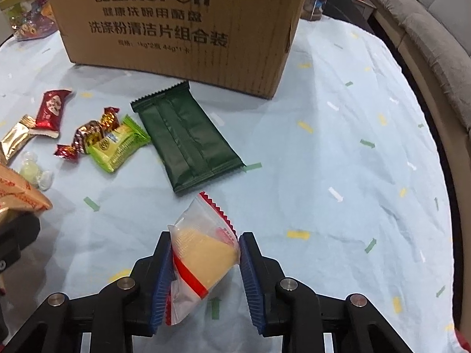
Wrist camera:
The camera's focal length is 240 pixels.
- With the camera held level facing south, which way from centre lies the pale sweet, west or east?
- East
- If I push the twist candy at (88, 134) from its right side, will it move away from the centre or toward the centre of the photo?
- Away from the centre
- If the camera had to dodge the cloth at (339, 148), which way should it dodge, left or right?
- Left
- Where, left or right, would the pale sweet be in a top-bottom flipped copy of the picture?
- Left
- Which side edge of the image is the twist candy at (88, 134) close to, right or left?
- Left
